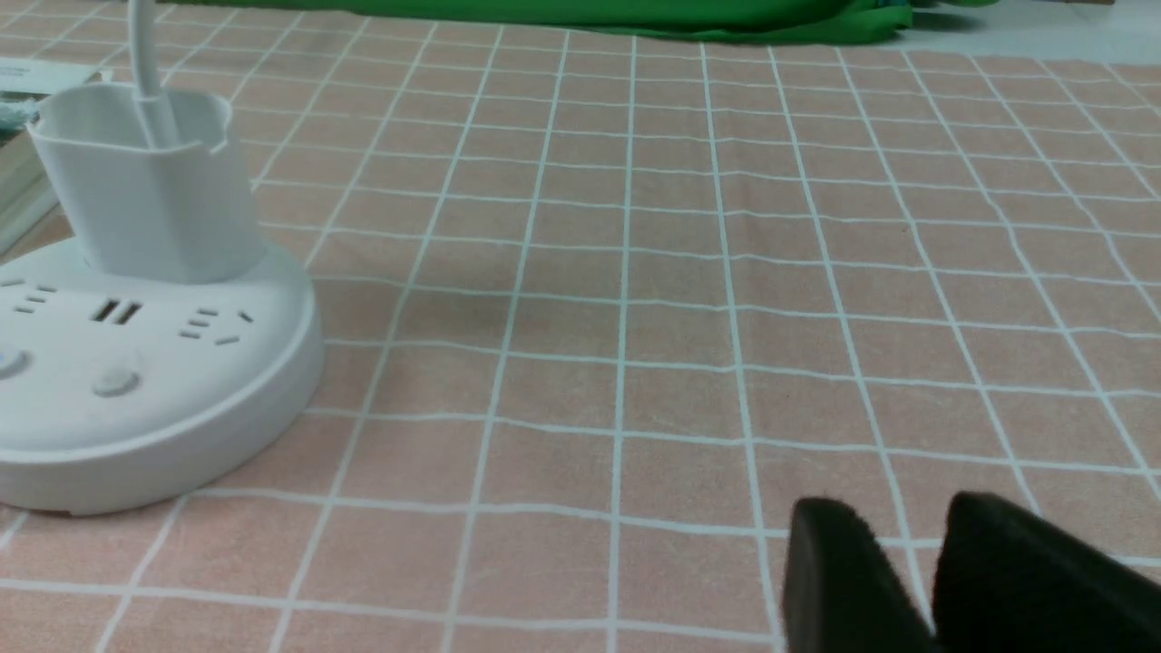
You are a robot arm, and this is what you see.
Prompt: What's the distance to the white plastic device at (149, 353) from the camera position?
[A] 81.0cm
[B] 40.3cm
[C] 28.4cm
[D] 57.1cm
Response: C

